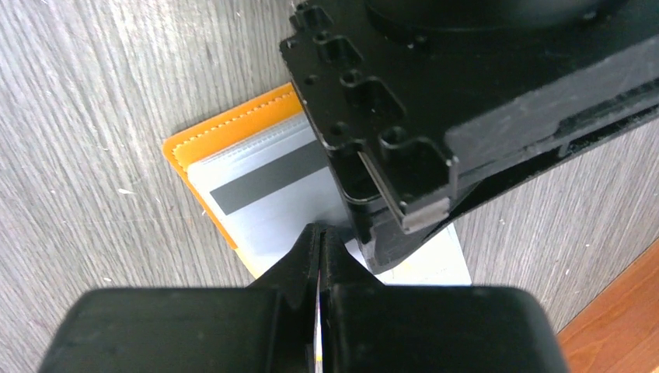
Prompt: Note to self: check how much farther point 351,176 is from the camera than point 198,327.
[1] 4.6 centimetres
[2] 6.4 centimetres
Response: 1

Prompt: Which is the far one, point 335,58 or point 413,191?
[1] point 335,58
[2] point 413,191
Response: 1

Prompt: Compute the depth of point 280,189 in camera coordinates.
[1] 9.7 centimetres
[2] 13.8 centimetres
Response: 2

